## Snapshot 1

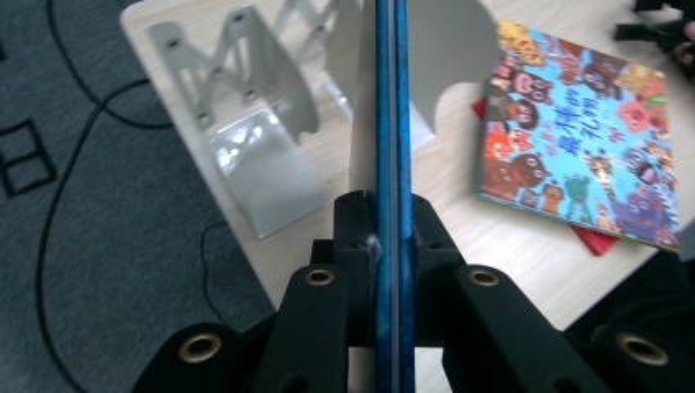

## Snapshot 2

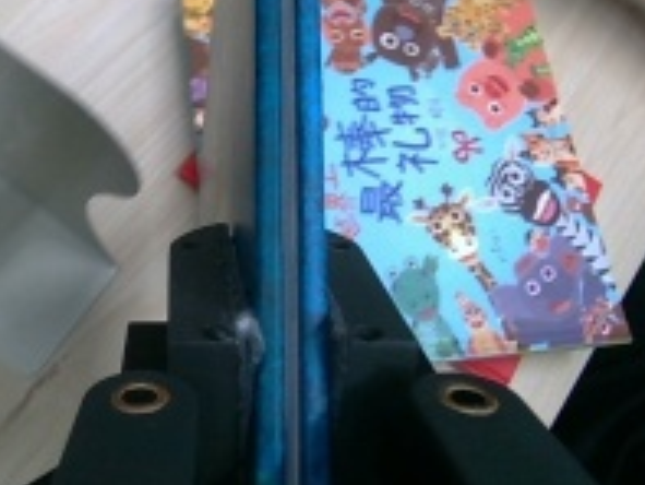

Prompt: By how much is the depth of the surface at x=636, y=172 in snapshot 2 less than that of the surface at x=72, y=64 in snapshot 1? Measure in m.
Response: 0.494

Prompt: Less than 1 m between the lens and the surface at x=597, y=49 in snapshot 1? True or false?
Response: True

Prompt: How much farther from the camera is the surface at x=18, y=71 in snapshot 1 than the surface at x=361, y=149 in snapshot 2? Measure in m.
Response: 0.571

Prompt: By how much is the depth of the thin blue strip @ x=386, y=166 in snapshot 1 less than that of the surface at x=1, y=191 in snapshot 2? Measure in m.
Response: 0.320

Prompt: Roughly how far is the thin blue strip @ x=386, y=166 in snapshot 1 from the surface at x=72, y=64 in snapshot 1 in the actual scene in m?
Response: 1.343

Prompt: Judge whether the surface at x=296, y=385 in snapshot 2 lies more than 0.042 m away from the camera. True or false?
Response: True

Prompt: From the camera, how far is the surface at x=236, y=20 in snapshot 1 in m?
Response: 0.283

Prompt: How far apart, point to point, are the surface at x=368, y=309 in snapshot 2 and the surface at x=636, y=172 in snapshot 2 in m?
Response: 0.532

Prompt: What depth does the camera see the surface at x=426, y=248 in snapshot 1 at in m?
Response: 0.078

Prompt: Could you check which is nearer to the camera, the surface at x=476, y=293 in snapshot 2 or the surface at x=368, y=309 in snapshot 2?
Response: surface at x=368, y=309 in snapshot 2

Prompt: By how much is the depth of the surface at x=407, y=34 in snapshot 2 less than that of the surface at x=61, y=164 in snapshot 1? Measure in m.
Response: 0.481

